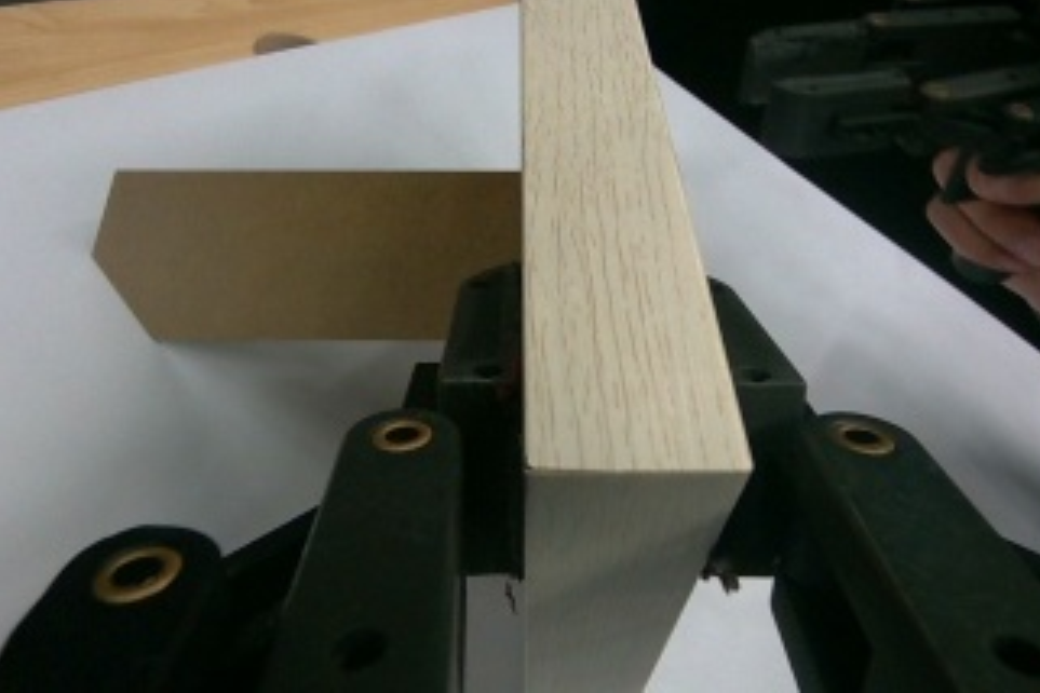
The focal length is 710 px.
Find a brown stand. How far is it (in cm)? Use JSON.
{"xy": [299, 254], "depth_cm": 24.2}
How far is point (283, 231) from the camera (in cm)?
24.1
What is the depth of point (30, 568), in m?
0.20
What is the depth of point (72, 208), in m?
0.28
